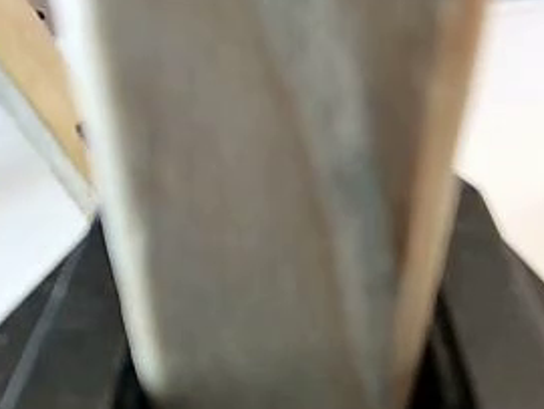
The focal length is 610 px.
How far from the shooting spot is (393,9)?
4.4 cm

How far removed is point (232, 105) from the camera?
0.158 feet

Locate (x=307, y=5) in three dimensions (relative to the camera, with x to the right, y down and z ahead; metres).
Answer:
(0.003, -0.015, 0.044)

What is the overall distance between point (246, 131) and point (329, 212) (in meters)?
0.01

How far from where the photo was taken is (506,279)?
6.5 cm

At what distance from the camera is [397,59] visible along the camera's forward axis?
46 millimetres

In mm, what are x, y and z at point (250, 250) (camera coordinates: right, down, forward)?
(-2, 4, 56)

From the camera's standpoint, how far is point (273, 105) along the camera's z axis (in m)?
0.05

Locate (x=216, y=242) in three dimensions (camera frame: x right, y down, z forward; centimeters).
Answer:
(-0.5, 0.3, 5.5)

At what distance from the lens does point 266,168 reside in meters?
0.05

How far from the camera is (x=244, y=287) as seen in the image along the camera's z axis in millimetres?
57

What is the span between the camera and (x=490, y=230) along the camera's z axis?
71mm

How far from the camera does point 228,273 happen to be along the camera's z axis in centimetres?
5.7
